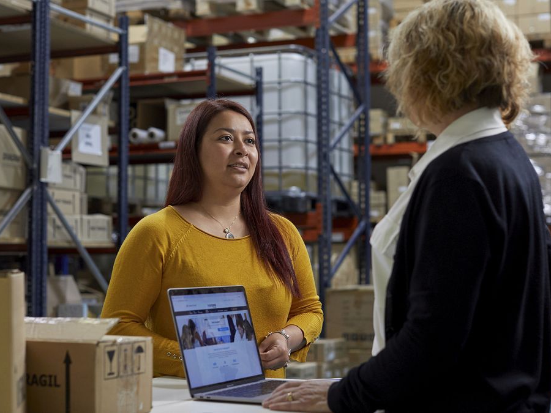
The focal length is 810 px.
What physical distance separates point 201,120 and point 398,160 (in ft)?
27.2

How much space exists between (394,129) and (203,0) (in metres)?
2.73

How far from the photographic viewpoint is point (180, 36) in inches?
291

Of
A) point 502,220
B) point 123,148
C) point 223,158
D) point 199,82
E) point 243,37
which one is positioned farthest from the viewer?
point 243,37

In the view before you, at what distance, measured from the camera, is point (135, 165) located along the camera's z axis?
24.9 feet

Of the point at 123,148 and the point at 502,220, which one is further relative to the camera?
the point at 123,148

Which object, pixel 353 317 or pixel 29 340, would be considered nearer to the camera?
pixel 29 340

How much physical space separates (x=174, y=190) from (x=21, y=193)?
239cm

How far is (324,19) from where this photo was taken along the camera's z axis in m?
6.37

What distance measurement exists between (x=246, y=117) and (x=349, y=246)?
14.2 feet

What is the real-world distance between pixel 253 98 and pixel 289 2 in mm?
1497

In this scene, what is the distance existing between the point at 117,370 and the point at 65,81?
13.8ft

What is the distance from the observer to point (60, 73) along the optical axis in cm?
708

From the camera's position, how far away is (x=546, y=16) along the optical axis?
9.02 meters

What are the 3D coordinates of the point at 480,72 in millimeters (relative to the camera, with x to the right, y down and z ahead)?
(379, -248, 1494)

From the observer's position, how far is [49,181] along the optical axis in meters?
4.70

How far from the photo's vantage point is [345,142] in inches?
310

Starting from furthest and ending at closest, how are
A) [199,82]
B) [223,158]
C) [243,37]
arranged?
[243,37] > [199,82] > [223,158]

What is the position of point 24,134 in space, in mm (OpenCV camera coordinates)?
(-1469, -420, 4737)

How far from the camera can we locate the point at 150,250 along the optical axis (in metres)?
2.38

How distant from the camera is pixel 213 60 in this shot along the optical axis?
248 inches

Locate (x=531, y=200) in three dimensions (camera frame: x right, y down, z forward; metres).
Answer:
(0.47, -0.01, 1.48)
